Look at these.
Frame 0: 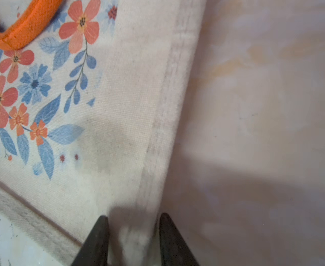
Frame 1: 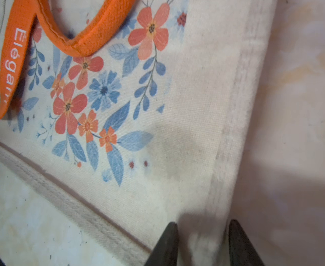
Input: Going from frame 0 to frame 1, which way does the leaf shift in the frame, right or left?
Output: Right.
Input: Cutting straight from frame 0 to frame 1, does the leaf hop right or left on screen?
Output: Right.
